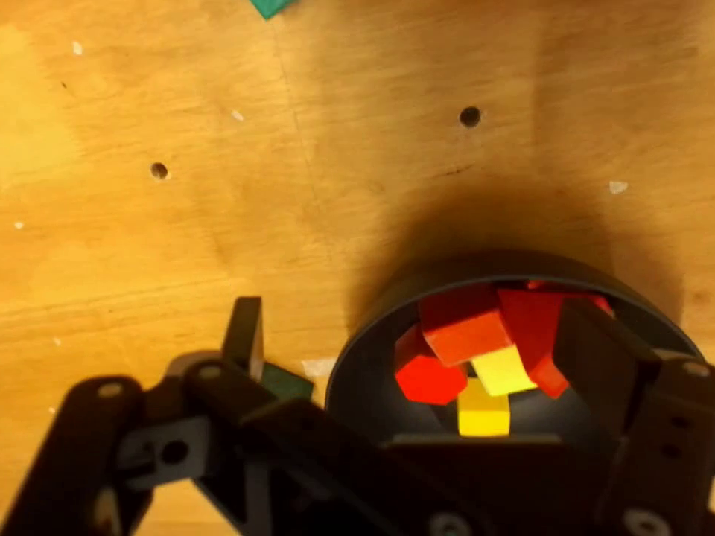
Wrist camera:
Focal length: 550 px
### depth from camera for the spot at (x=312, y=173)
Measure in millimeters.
Estimated at 277 mm.

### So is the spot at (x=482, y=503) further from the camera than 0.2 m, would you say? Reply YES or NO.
NO

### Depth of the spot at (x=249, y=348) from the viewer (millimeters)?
Estimated at 124 mm.

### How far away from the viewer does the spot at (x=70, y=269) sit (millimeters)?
Its depth is about 325 mm.

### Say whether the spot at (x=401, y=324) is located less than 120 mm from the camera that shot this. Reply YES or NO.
NO

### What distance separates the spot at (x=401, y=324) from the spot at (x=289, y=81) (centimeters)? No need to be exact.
The distance is about 14 cm.

